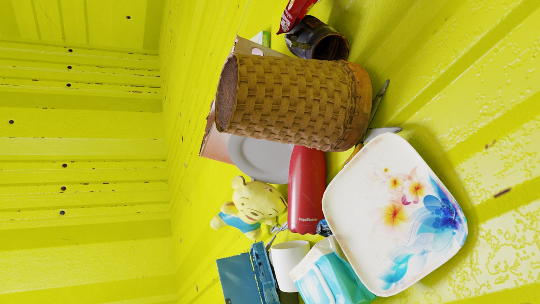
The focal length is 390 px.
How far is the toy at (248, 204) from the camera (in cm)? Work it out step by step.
Endpoints: (269, 184), (243, 234)
Physical span ≈ 13.9 cm
Apparent span = √((269 − 243)² + (234 − 184)²) = 56 px
Distance from the camera = focal length × physical span / apparent span = 390 × 13.9 / 56 = 96.8 cm
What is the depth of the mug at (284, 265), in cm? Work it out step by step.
Endpoints: (290, 240), (290, 292)
Physical span ≈ 10.9 cm
Apparent span = 292 − 240 = 52 px
Distance from the camera = focal length × physical span / apparent span = 390 × 10.9 / 52 = 81.8 cm
